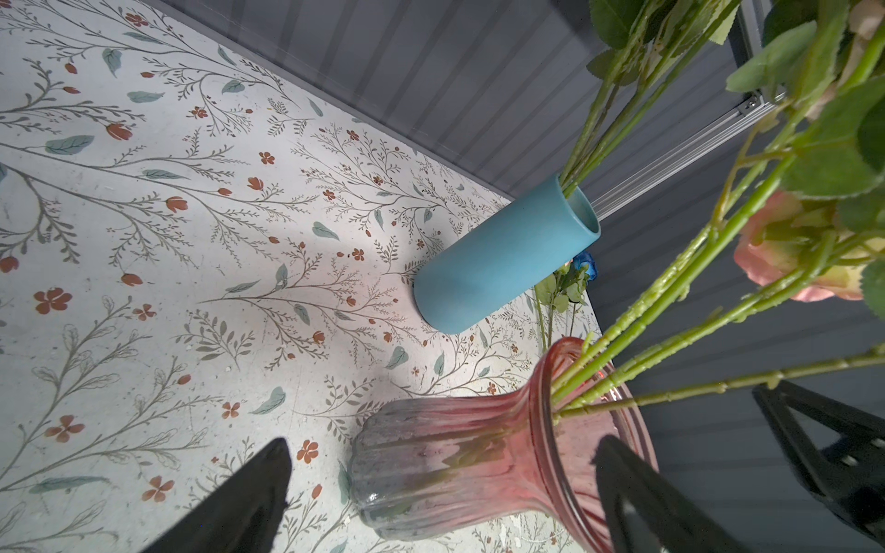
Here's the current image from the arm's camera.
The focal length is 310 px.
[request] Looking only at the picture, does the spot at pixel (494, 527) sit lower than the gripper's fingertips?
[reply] Yes.
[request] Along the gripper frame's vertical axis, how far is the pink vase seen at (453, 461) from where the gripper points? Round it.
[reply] It's 4 in down in the gripper's frame.
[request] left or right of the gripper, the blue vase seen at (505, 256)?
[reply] Pretty sure it's right.
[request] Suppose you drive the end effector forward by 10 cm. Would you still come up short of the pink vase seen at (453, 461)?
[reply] no
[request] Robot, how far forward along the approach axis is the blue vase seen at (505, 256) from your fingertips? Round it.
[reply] Close to 9 in.
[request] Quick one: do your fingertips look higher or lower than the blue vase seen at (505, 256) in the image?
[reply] The fingertips are lower in the image.
